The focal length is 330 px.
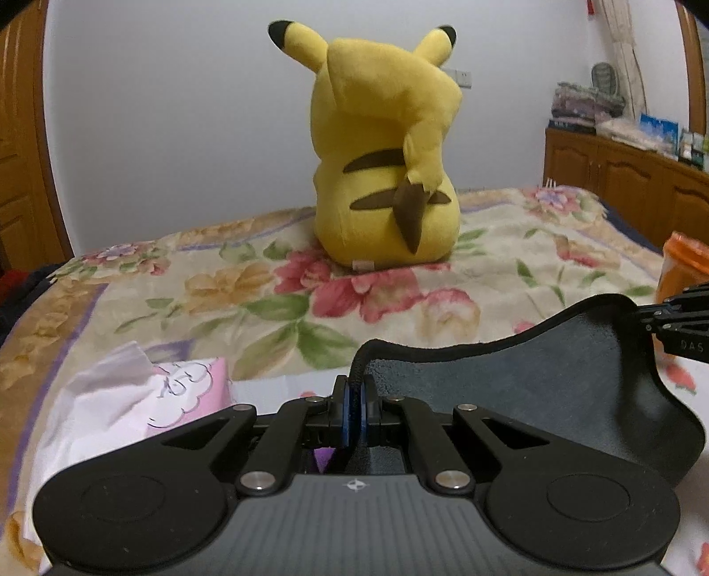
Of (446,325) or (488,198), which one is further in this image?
(488,198)

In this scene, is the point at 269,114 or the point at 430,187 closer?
the point at 430,187

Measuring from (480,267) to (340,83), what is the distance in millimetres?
337

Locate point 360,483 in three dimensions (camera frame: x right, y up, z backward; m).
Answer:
(0.000, -0.035, -0.060)

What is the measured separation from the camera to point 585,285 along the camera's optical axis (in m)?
0.43

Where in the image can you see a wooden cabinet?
(629, 186)

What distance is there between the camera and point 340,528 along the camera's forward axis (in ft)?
0.15

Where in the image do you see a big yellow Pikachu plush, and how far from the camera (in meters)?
(386, 151), 0.424 meters

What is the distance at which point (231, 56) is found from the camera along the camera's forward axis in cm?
99.0

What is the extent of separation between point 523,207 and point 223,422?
0.83 meters

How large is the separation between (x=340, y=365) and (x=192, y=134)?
1.32 metres

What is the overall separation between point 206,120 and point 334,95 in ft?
3.55

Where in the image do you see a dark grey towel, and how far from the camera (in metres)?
(532, 381), 0.208 metres

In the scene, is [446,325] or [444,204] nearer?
[446,325]

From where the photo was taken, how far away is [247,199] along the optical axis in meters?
1.34

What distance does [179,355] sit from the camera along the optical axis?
1.115 ft

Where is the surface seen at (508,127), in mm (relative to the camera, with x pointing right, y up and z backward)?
(769, 928, -1401)

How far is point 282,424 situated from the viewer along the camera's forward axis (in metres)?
0.08

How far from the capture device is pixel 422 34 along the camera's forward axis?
42.94 inches

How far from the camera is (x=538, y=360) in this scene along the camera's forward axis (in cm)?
21.9
